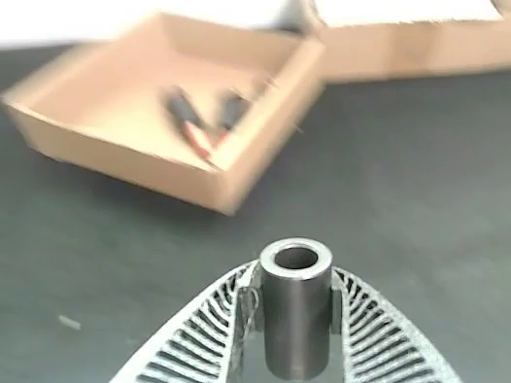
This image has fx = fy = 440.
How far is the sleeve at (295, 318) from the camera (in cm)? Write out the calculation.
Physical size ≈ 4.1 cm
Edge pixels: (295, 238), (295, 379)
Size in the image = 379 - 238 = 141 px
Depth = focal length × physical size / size in the image = 440 × 4.1 / 141 = 12.8 cm
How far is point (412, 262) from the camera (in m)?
0.262
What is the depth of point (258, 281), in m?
0.125
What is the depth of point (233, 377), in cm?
9.3
